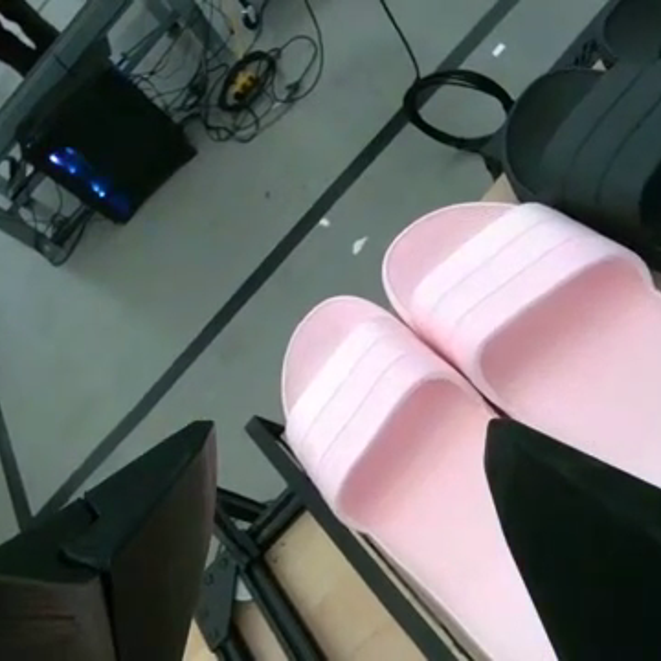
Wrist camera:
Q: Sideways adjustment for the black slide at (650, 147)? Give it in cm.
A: 15.6 cm to the right
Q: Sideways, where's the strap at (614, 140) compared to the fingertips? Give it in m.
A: 0.147 m to the right
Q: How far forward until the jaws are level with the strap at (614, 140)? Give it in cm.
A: approx. 21.1 cm
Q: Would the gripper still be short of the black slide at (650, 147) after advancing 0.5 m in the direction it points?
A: nope
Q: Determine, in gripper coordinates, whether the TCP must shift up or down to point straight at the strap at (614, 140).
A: up
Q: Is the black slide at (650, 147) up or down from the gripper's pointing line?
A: up
